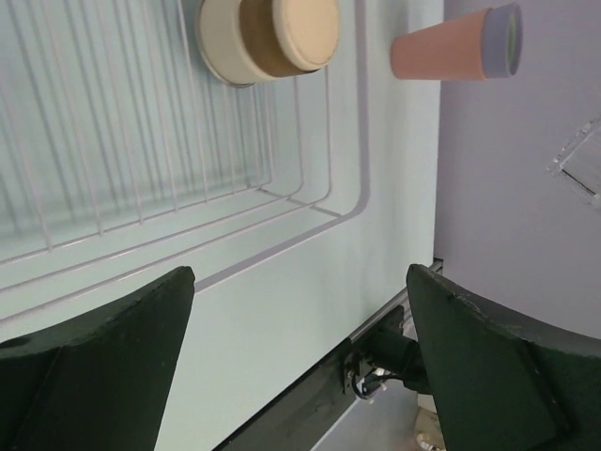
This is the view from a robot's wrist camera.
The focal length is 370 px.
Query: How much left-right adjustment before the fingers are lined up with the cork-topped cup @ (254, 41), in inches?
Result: Relative to the jaws, the side-to-side position of the cork-topped cup @ (254, 41) is 1.2in left.
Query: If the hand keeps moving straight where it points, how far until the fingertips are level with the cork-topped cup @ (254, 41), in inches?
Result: For the fingertips to be even with the cork-topped cup @ (254, 41), the arm must advance 6.8in.
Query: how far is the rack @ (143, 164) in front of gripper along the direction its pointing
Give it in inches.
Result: Moving straight along its axis, the tool tip reaches the level of the rack @ (143, 164) after 5.3in.
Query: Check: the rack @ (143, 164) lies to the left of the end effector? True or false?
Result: True.
